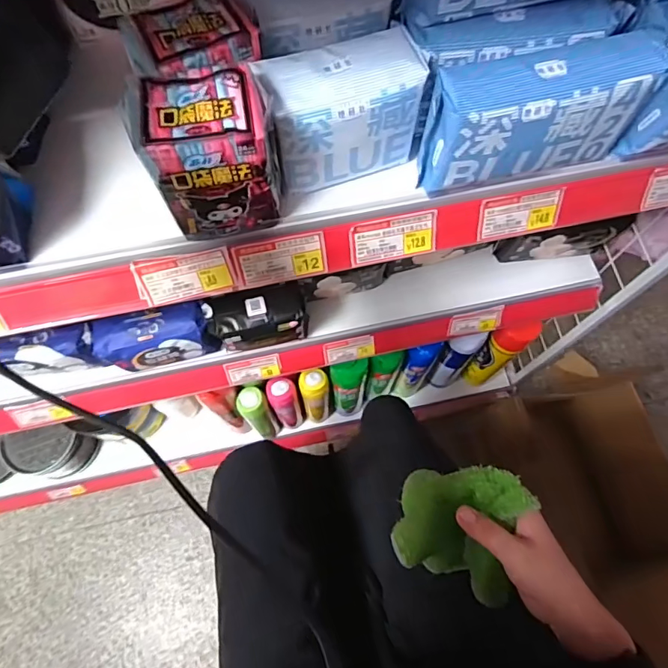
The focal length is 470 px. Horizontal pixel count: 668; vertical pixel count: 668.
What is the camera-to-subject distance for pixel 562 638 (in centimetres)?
37.8

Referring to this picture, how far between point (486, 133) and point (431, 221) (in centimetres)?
8.4

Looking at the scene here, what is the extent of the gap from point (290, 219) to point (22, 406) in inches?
17.62

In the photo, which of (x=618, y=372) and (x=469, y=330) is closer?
(x=469, y=330)

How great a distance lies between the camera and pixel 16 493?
91.1 cm

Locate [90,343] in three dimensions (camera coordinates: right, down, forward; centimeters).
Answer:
(-27.7, 1.1, 53.1)

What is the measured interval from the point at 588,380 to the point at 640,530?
0.308 m

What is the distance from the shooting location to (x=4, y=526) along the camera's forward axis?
0.986 meters

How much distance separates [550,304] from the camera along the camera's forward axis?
2.357ft

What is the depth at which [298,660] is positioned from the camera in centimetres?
45.7

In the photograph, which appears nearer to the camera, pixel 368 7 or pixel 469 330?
pixel 368 7

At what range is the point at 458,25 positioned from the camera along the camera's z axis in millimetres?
328

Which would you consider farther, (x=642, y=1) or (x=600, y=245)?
(x=600, y=245)

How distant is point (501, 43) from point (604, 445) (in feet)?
2.925

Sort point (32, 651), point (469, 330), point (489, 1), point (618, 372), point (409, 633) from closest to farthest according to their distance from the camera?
point (489, 1), point (409, 633), point (469, 330), point (32, 651), point (618, 372)

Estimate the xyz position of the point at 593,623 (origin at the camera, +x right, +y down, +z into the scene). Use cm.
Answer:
(19.9, 22.2, 35.8)

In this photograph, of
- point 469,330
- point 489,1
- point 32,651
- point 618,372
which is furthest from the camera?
point 618,372

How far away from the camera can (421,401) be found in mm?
1015

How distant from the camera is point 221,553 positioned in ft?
1.842

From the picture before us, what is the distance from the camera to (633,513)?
93.7 centimetres

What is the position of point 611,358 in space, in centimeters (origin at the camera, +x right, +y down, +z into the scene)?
(68.3, 6.0, 114.8)

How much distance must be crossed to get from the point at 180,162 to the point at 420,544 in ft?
1.240

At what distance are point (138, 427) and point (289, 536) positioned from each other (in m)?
0.428
